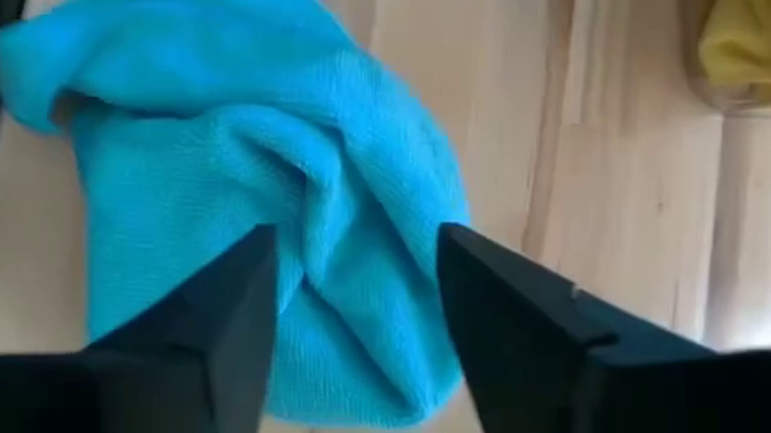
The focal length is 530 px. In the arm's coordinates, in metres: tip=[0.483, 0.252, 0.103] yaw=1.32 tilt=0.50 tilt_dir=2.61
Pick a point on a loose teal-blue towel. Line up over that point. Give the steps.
Loose teal-blue towel: at (257, 188)
Going straight down, the gripper lands at: (319, 235)
Error right in the picture ~ -0.020 m
Error up in the picture ~ 0.014 m
Picture right, in the arm's axes = (cos(yaw), sin(yaw)) = (cos(1.32), sin(1.32)) = (0.248, 0.969)
Picture up, in the arm's axes = (-sin(yaw), cos(yaw)) = (-0.969, 0.248)
Move = error right * picture right + error up * picture up = -0.020 * (0.248, 0.969) + 0.014 * (-0.969, 0.248) = (-0.019, -0.016) m
Goal = tip + move = (0.483, 0.252) + (-0.019, -0.016) = (0.464, 0.236) m
Distance to move = sqrt((-0.019)**2 + (-0.016)**2) = 0.025 m
Lined up before the move (within 0.02 m)? 0.025 >= 0.02, so no
